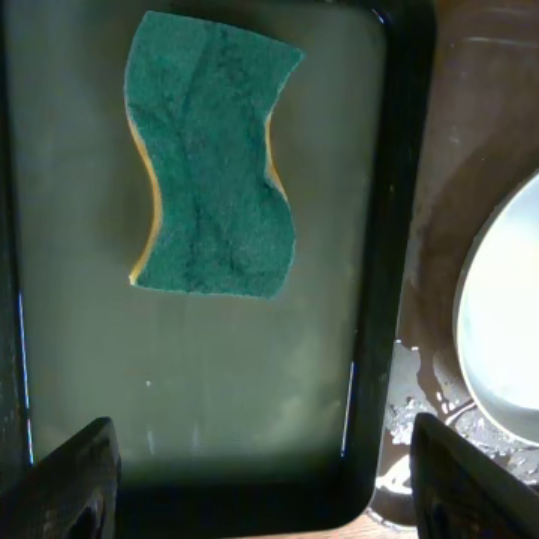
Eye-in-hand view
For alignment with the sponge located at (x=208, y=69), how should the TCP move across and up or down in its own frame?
The sideways and vertical offset from the gripper's axis to the sponge located at (x=208, y=69) is 24 mm left and 59 mm up.
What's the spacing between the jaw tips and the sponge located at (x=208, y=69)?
Straight-line range from the fingertips to the sponge located at (x=208, y=69): 158 mm.
